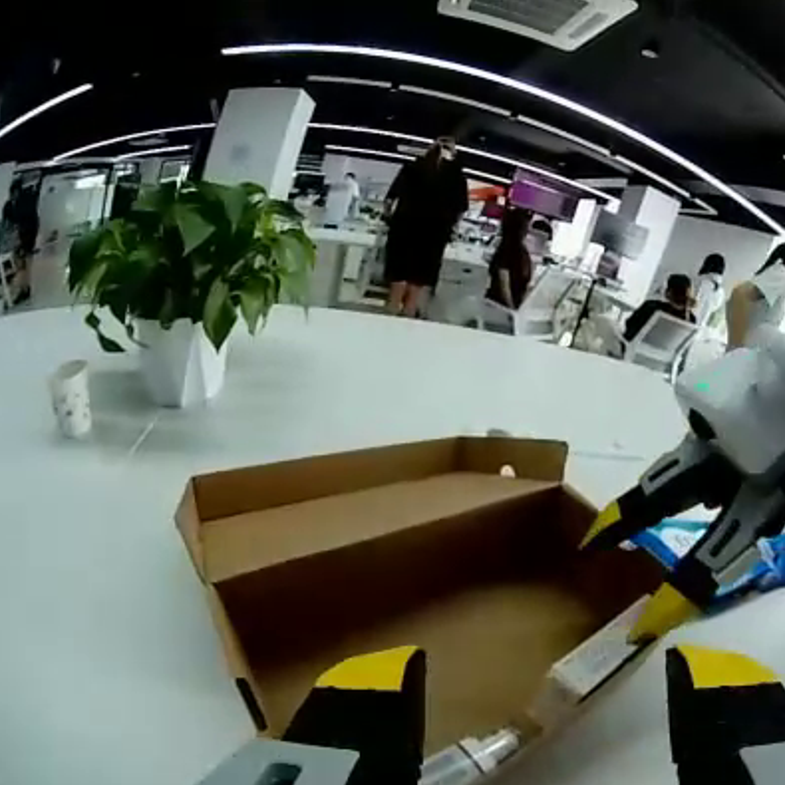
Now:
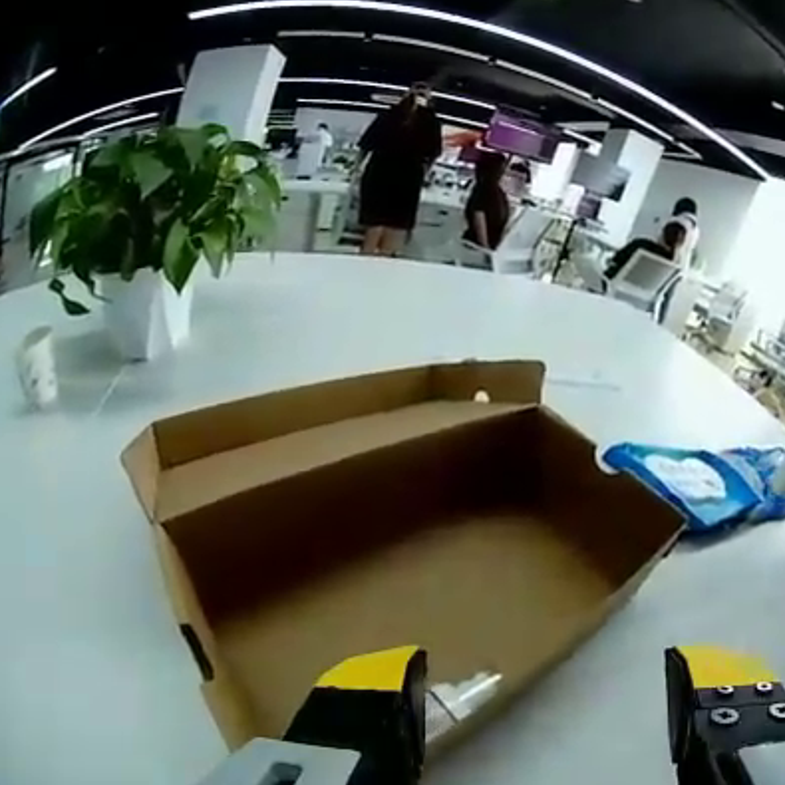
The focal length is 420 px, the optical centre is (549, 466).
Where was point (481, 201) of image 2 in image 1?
[505, 260]
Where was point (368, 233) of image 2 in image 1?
[393, 287]
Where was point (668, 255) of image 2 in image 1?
[682, 315]
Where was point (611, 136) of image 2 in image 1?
[629, 192]
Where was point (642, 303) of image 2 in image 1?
[660, 364]
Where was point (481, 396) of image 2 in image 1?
[507, 471]
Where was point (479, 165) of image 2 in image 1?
[502, 222]
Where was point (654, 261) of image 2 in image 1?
[672, 322]
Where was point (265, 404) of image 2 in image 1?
[302, 468]
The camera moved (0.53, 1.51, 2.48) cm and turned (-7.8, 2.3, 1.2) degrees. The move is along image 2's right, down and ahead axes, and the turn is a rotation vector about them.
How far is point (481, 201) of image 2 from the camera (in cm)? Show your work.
In image 1: (505, 260)
Lens distortion: too large to triangulate
Estimated depth ~ 242.0 cm
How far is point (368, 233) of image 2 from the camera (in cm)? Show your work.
In image 1: (393, 287)
Lens distortion: too large to triangulate
Estimated depth ~ 227.3 cm
